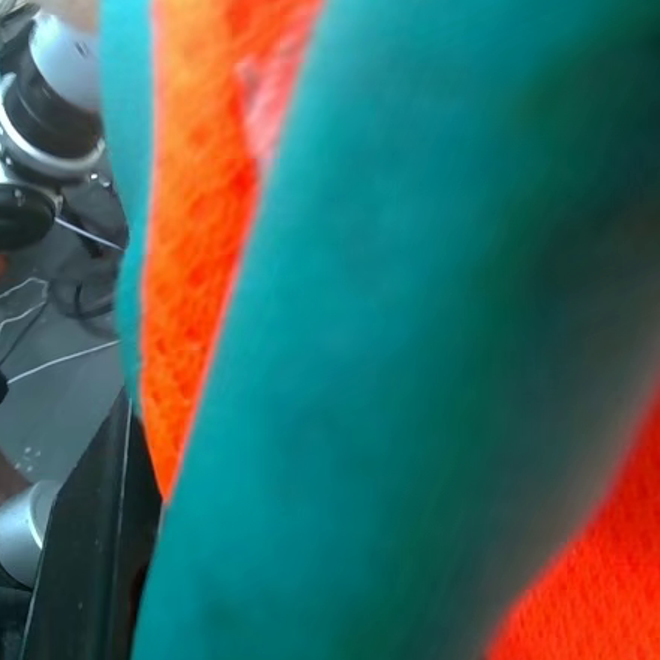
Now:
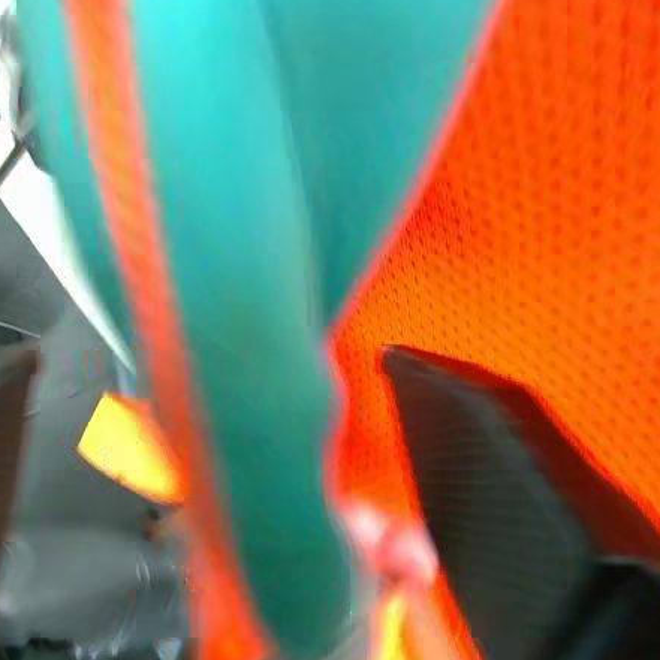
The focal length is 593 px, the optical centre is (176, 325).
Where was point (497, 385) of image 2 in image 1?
on the gripper
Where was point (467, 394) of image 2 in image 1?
on the gripper
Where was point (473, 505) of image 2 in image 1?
on the gripper
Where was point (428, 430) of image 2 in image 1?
on the gripper
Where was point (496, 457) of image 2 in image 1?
on the gripper
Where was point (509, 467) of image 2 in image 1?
on the gripper
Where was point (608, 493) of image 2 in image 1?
on the gripper
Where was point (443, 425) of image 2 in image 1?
on the gripper
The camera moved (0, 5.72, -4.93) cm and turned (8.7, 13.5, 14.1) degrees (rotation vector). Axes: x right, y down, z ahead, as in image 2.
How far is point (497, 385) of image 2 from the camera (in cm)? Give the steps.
In image 1: it moves with the camera, so can't triangulate
Depth by eye ≈ 7.7 cm
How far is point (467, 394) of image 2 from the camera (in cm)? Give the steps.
In image 1: it moves with the camera, so can't triangulate
Depth by eye ≈ 7.6 cm
